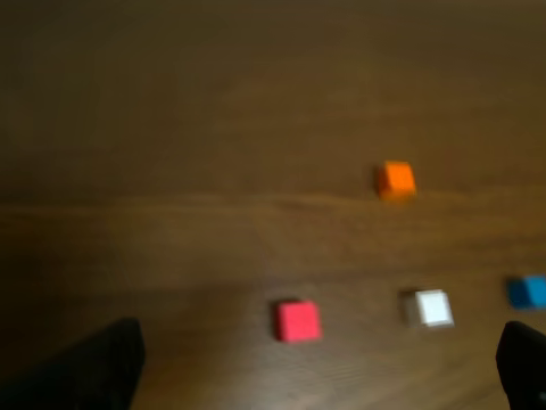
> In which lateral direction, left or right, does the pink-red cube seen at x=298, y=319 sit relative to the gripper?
Left.
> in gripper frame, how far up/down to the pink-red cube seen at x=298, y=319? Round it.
Down by 5 in.
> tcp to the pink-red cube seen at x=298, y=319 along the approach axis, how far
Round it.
5 in.
